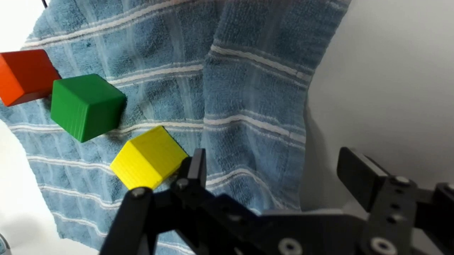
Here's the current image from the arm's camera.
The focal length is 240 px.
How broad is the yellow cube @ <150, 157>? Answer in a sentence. A grasp on the yellow cube @ <150, 157> requires a jaw opening of about 0.067 meters.
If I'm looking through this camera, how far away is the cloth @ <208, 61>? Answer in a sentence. By my estimate, the cloth @ <208, 61> is 0.186 meters from the camera.
